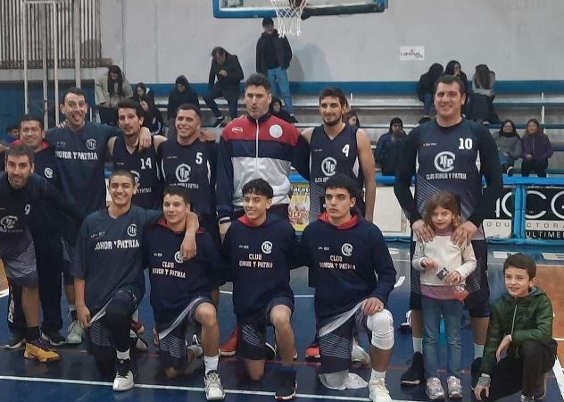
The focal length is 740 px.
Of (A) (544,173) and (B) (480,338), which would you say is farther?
(A) (544,173)

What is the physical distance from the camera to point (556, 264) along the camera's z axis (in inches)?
394

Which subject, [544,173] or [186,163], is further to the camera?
[544,173]

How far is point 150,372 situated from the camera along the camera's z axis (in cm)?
542

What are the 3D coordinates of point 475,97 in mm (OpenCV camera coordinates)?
(3773, -2014, 14634)

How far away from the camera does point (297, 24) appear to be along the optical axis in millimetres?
14547

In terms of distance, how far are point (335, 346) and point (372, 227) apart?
2.74 feet

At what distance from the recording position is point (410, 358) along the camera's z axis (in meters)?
5.79

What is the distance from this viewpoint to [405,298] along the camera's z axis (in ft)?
26.1

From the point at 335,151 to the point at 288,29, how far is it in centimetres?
1059

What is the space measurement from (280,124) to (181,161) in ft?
2.75

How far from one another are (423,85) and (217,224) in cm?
1034

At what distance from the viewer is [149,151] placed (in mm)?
5950

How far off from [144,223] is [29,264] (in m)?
1.02

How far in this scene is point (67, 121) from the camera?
6.05m

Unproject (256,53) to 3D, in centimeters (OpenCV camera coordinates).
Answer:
(-53, -310, 1559)

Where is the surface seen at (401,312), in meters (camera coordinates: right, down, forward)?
(1.17, 1.09, 7.34)

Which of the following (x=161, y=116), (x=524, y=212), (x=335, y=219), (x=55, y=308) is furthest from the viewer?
(x=161, y=116)

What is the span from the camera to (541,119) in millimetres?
15680

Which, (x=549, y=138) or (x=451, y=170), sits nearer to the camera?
(x=451, y=170)

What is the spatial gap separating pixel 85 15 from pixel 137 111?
42.0 feet

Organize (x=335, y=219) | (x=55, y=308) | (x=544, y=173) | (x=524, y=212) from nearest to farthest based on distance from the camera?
(x=335, y=219) < (x=55, y=308) < (x=524, y=212) < (x=544, y=173)

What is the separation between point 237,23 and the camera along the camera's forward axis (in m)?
16.9
